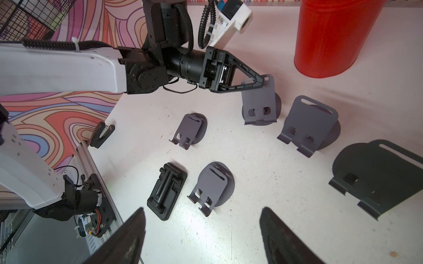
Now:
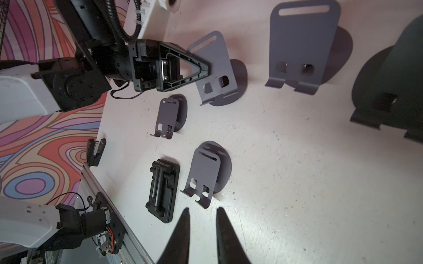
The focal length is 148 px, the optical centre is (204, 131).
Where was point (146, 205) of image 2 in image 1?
[148, 199]
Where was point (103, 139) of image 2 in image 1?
[112, 125]
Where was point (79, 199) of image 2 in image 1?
[66, 174]
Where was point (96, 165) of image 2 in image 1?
[97, 147]
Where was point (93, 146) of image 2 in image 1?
[102, 129]
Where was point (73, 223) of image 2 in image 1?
[71, 197]
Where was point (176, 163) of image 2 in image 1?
[185, 171]
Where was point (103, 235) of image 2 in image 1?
[88, 216]
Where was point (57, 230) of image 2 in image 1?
[60, 199]
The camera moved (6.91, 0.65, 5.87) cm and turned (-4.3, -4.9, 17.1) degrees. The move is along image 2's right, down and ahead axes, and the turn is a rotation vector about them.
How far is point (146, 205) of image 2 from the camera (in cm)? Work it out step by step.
Same point in image 1: (148, 199)
Lens distortion: small, but non-square pixels can throw off triangulation
Estimated depth ≈ 32.3 cm
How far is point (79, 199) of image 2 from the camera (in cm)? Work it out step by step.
Same point in image 1: (66, 174)
Lens distortion: small, but non-square pixels can throw off triangulation
Estimated depth ≈ 62.4 cm
